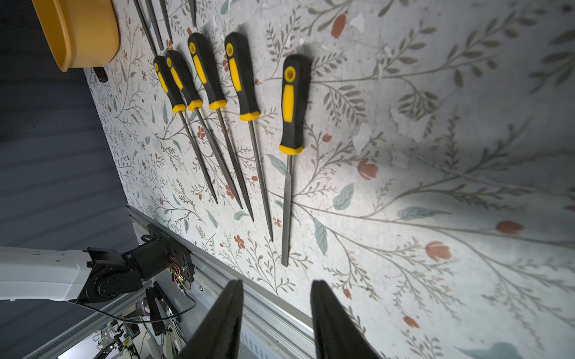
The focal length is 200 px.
Query: How far does the arm still need to advance before the fingertips are even with the blade at (290, 157)?
Result: ~8.3 cm
Query: Which direction and how far sideways to align the fingertips with the blade at (290, 157)?
Result: 0.8 cm to the right
